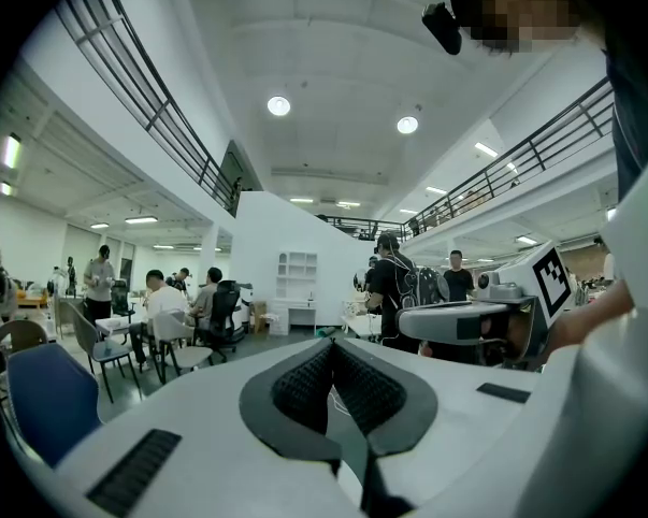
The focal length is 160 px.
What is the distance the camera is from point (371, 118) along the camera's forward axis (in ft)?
14.532

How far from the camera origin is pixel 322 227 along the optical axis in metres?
4.865

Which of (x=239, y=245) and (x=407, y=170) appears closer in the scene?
(x=239, y=245)

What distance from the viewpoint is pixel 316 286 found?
4.500 metres

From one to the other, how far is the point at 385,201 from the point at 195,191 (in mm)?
9792

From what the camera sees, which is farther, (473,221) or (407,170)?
(407,170)

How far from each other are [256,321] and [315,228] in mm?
3038

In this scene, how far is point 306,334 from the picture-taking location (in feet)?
12.753

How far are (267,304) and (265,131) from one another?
6.183 metres

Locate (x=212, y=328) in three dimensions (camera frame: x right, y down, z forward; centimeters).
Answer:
(-171.8, 105.5, 212.1)

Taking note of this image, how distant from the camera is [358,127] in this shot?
4.873 meters

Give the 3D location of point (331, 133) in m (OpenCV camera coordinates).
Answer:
(0.242, -4.761, 5.286)

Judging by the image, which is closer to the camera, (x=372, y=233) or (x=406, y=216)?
(x=372, y=233)

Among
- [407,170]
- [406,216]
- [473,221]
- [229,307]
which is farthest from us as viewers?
[406,216]

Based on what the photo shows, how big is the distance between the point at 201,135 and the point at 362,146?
5.677 m

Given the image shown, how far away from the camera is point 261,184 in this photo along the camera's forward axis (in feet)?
23.212

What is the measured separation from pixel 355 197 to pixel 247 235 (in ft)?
23.936

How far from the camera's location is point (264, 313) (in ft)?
13.452

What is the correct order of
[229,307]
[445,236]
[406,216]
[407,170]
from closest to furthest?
1. [229,307]
2. [445,236]
3. [407,170]
4. [406,216]

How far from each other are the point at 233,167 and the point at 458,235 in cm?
903.6

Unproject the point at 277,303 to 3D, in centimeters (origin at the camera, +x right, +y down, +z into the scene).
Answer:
(-115.0, 110.5, 389.1)

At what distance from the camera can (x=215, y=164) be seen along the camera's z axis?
343.6 centimetres

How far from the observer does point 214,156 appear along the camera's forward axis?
3.506 m
